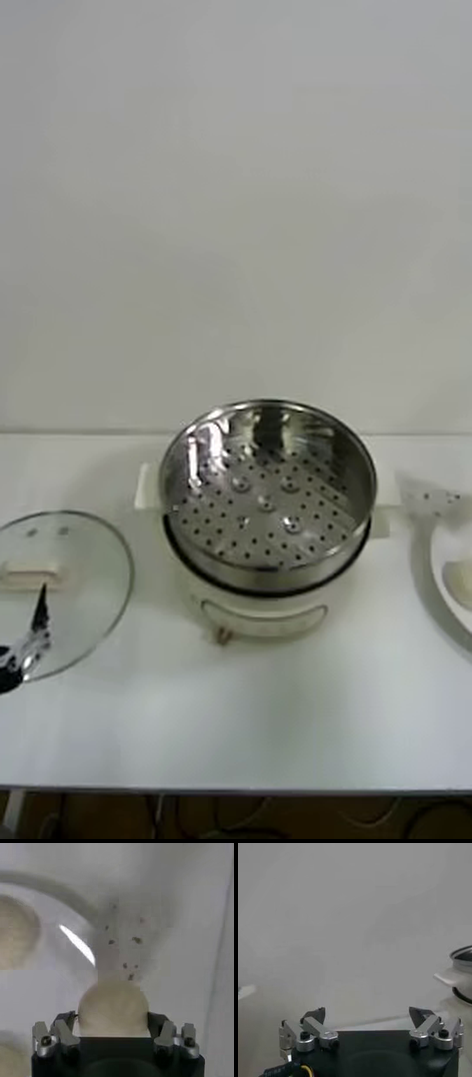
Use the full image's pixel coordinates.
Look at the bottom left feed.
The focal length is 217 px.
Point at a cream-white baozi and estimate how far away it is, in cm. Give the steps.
Location: (113, 1009)
Edge pixels: (78, 1008), (148, 1008)
Size in the image = 148 - 78 = 70 px
Physical size ~ 7.3 cm
Distance = focal length * physical size / size in the image = 217 * 7.3 / 70 = 22.6 cm
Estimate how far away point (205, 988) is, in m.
0.356
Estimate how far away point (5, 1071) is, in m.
0.286
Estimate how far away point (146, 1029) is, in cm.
21.6
